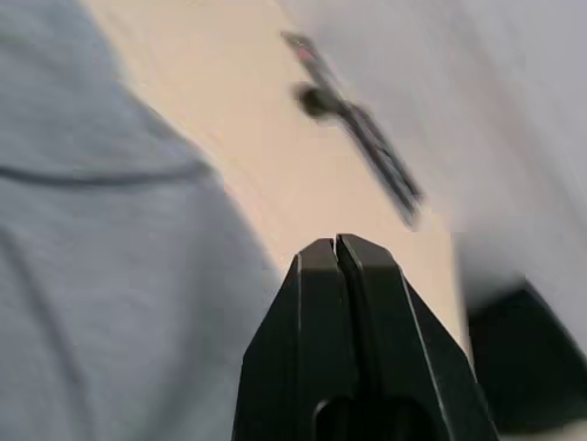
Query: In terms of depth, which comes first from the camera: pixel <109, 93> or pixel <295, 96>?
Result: Pixel <109, 93>
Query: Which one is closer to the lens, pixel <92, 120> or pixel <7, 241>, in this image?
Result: Pixel <7, 241>
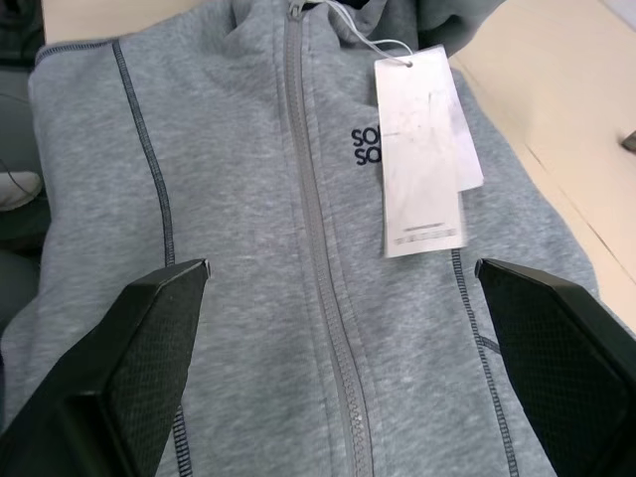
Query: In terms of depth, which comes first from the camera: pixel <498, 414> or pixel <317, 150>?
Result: Pixel <498, 414>
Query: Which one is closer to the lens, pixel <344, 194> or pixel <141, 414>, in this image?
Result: Pixel <141, 414>
